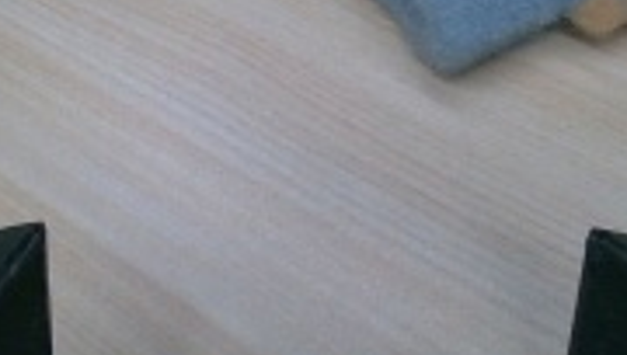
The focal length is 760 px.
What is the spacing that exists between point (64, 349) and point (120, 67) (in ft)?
0.210

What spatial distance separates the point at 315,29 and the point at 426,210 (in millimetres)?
50

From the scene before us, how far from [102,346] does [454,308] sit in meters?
0.060

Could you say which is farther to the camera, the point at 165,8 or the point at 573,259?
the point at 165,8

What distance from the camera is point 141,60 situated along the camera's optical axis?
162mm

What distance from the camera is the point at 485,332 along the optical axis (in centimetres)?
12.6

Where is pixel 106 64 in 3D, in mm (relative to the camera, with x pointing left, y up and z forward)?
(45, 24, 162)

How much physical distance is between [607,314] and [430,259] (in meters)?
0.045

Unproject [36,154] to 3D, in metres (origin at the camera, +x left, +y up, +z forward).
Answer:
(0.056, 0.005, 0.149)

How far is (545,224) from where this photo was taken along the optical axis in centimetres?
13.7

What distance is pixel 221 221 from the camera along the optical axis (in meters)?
0.139

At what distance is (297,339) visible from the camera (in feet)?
0.414

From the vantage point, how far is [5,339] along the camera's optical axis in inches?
3.01

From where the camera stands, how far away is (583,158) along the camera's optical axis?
144mm

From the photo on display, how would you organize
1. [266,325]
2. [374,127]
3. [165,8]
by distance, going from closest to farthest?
[266,325] → [374,127] → [165,8]

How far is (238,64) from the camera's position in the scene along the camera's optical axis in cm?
16.0

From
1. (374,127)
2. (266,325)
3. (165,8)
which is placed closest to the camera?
(266,325)

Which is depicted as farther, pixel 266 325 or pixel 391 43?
pixel 391 43

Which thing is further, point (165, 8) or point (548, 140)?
point (165, 8)

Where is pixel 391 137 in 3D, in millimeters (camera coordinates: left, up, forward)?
(-15, 7, 148)

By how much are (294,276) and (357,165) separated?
26mm

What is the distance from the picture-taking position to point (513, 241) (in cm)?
13.5
